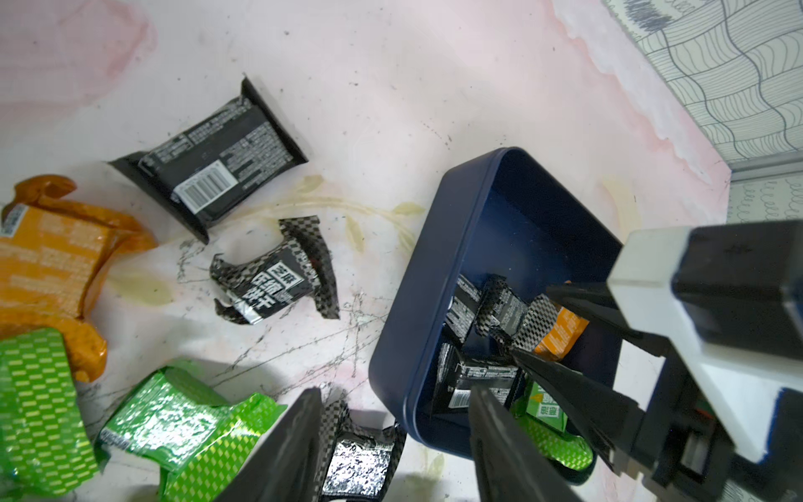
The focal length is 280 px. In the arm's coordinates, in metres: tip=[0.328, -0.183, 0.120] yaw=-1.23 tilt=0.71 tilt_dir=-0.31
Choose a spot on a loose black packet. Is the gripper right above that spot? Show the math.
Loose black packet: pixel (361, 455)
Spot straight below the gripper: (323, 337)
Error right in the picture ≈ 0.021 m
Error up in the picture ≈ -0.068 m
Picture right, in the arm's axes = (cos(yaw), sin(yaw)) = (cos(-1.23), sin(-1.23)) = (0.334, -0.942)
Picture up, in the arm's axes = (-sin(yaw), cos(yaw)) = (0.942, 0.334)
Move = error right × picture right + error up × picture up = 0.021 × (0.334, -0.942) + (-0.068) × (0.942, 0.334) = (-0.057, -0.042) m
Target = tip + move = (0.328, -0.183) + (-0.057, -0.042) = (0.271, -0.225) m
Length of the move = √((-0.057)² + (-0.042)²) = 0.071 m
Lined up (within 0.02 m)? 0.071 ≥ 0.02, so no
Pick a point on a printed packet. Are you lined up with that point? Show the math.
Printed packet: pixel (269, 287)
Spot straight below the gripper: (323, 337)
Error right in the picture ≈ -0.036 m
Error up in the picture ≈ 0.034 m
Picture right, in the arm's axes = (cos(yaw), sin(yaw)) = (cos(-1.23), sin(-1.23)) = (0.334, -0.942)
Picture up, in the arm's axes = (-sin(yaw), cos(yaw)) = (0.942, 0.334)
Move = error right × picture right + error up × picture up = -0.036 × (0.334, -0.942) + 0.034 × (0.942, 0.334) = (0.020, 0.045) m
Target = tip + move = (0.328, -0.183) + (0.020, 0.045) = (0.348, -0.138) m
Length of the move = √(0.020² + 0.045²) = 0.049 m
Lined up (within 0.02 m)? 0.049 ≥ 0.02, so no
